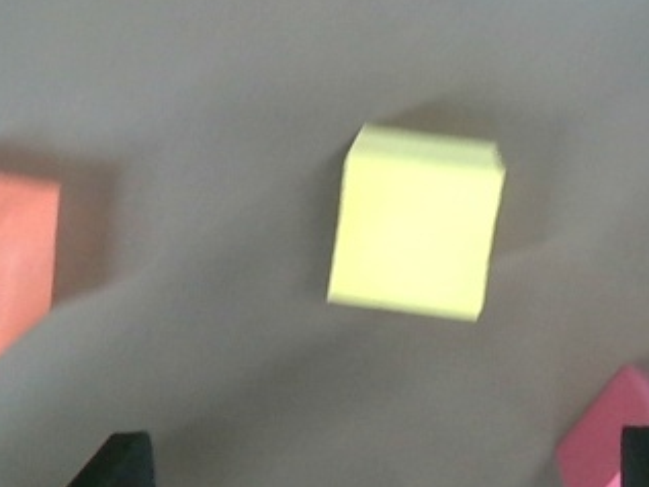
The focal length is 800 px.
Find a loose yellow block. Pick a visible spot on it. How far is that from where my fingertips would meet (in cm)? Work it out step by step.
Where the fingertips would meet: pixel (388, 442), depth ≈ 16.4 cm
Loose yellow block: pixel (414, 222), depth ≈ 31.5 cm
Forward = object depth - fingertip depth = 31.5 - 16.4 = 15.1 cm
Right of the fingertips ≈ 0.0 cm
Down from the fingertips ≈ -3.3 cm
Distance = √(forward² + right² + down²) = √(15.1² + 0.0² + (-3.3)²) = 15.5 cm
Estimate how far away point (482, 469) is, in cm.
40.1
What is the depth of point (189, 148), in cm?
36.8
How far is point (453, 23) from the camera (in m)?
0.357
